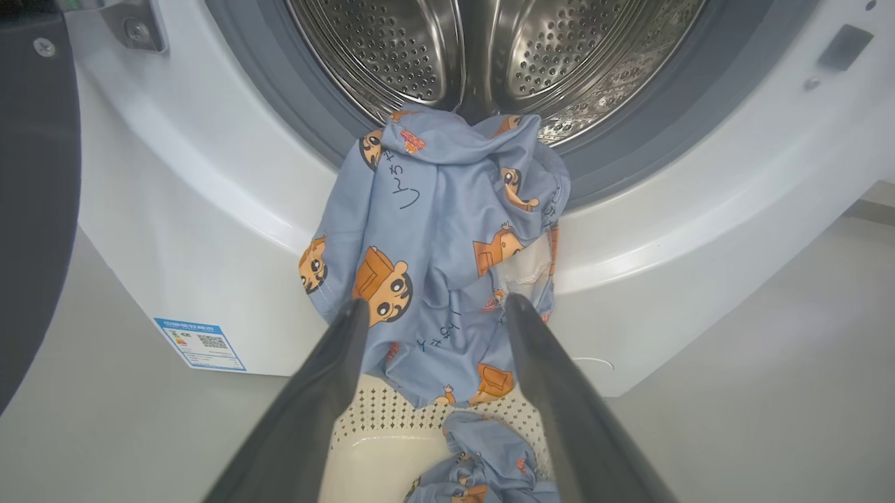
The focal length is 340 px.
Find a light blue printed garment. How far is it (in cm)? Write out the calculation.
Position in the image: (449, 196)
Edge pixels: (314, 238), (551, 272)
Span in pixels = sqrt((551 - 314)^2 + (272 - 238)^2) = 239 px
True span ≈ 18.0 cm
Depth = focal length * true span / span in pixels = 340 * 18.0 / 239 = 25.6 cm
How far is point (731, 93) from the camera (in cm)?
20.1
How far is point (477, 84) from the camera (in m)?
0.536
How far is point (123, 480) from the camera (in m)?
0.351
